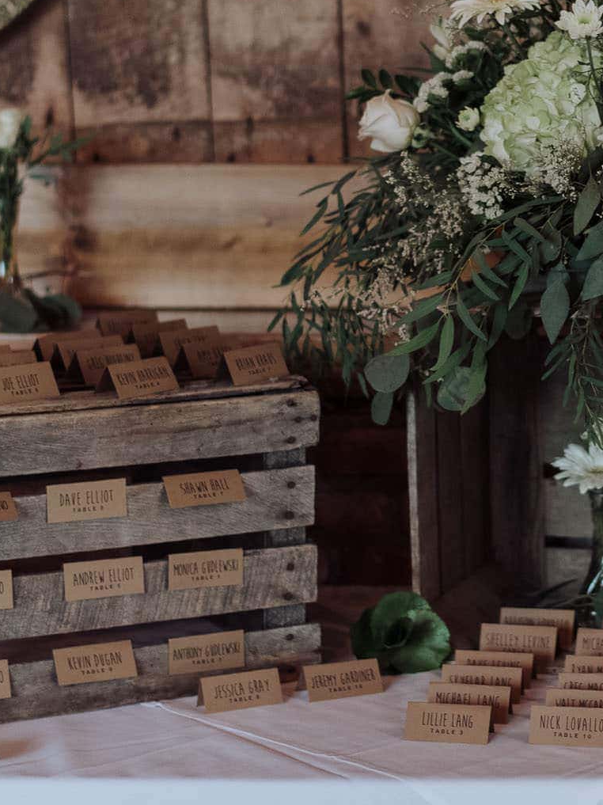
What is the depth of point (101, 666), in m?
3.85
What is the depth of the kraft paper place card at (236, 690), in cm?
385.4
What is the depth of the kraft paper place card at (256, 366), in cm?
393.7
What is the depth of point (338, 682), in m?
3.88
